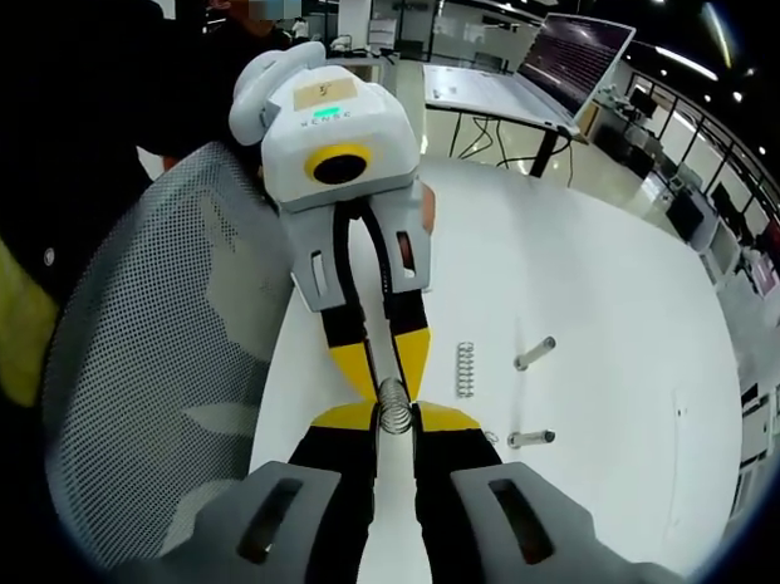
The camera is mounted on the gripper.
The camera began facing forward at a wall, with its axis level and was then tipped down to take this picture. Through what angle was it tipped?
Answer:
57 degrees
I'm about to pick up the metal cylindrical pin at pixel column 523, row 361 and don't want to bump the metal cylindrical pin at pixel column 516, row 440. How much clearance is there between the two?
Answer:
2.5in
